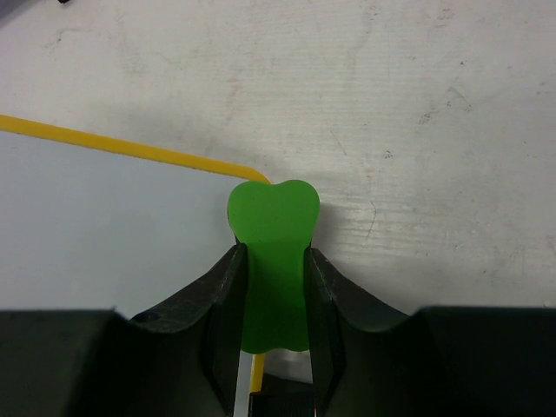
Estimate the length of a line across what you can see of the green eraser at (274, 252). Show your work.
Physical span ≈ 6.8 cm
Edge pixels: (272, 185), (279, 347)
Span in pixels = √((279 − 272)² + (347 − 185)²) = 162 px
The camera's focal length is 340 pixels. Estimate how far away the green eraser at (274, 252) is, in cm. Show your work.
Distance from the camera = focal length × physical span / span in pixels = 340 × 6.8 / 162 = 14.3 cm
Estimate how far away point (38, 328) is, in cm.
3.4
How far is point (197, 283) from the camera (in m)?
0.099
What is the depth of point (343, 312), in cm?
7.5
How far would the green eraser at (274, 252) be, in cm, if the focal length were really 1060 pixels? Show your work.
Distance from the camera = focal length × physical span / span in pixels = 1060 × 6.8 / 162 = 44.5 cm
